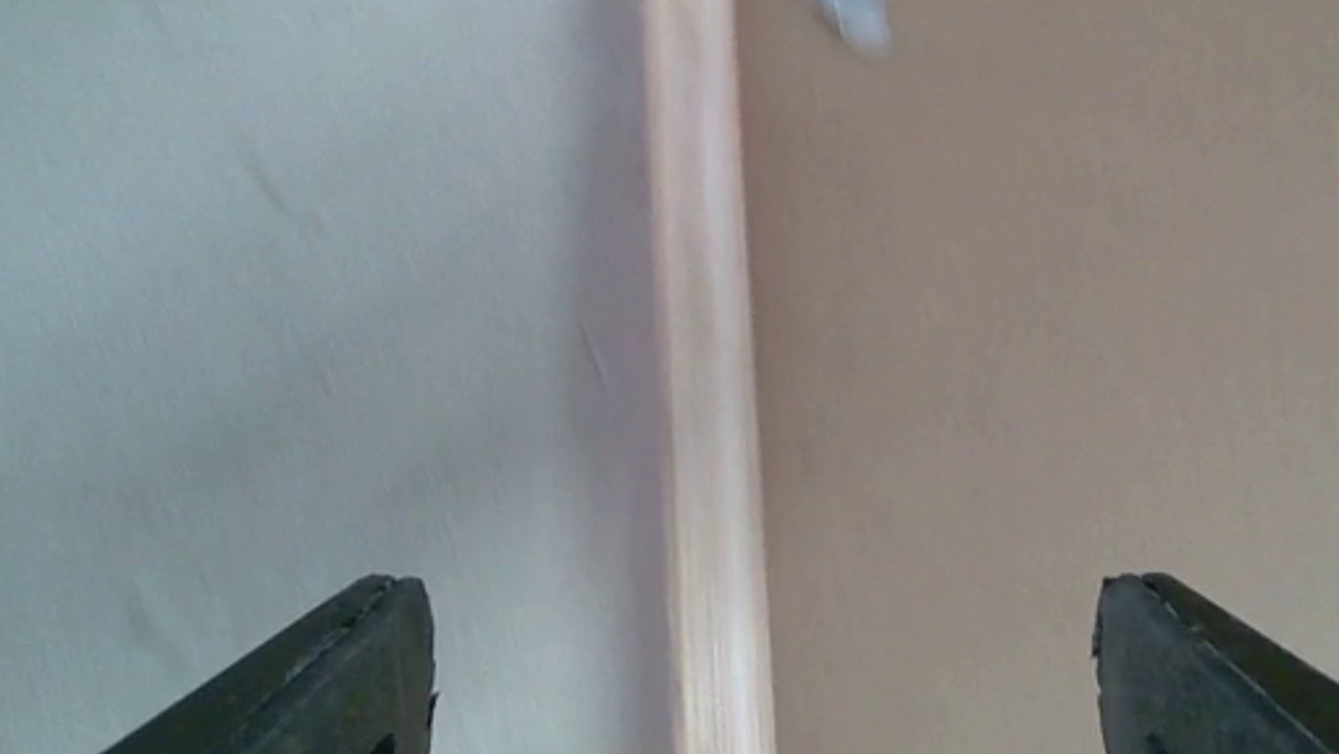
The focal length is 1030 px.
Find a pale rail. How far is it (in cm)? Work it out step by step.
Position in the image: (699, 298)
Opposite edges: (654, 273), (745, 268)
Size in the image = sqrt((745 - 654)^2 + (273 - 268)^2) = 91 px
Actual size: about 1.7 cm
Distance = focal length * actual size / size in the image = 1030 * 1.7 / 91 = 19.2 cm
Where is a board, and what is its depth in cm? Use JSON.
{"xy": [1167, 166], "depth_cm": 19.4}
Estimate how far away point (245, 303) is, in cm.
18.1
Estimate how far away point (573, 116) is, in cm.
19.0
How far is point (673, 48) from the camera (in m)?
0.194
